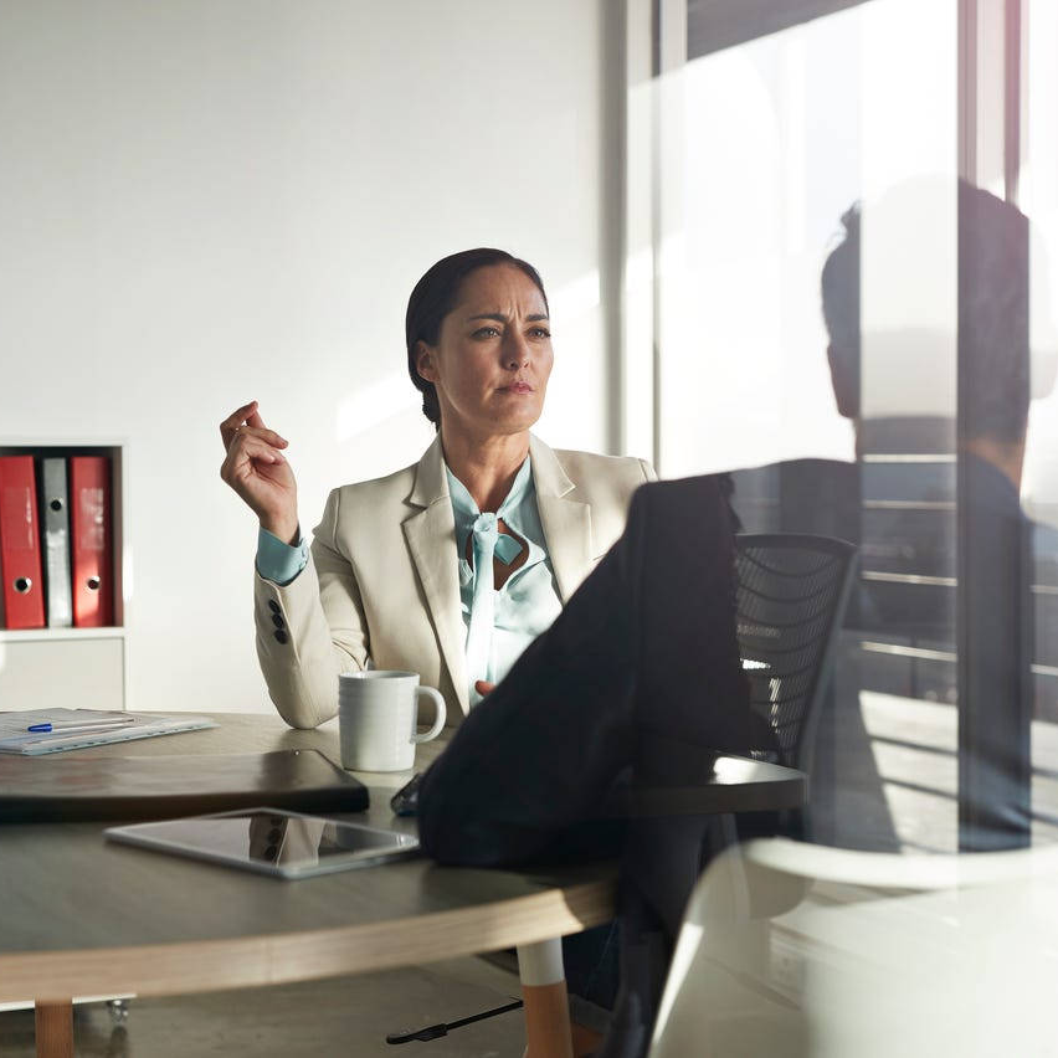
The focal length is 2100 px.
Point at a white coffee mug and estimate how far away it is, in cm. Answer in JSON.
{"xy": [383, 719], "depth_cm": 207.4}
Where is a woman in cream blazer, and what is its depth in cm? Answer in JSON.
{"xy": [409, 512], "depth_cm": 277.8}
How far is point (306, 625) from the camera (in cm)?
244.5
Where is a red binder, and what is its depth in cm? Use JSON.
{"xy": [19, 540], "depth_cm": 355.2}
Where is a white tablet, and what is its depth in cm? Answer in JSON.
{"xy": [270, 842], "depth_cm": 175.3}
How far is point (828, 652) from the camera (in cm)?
149.3
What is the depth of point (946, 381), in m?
1.343
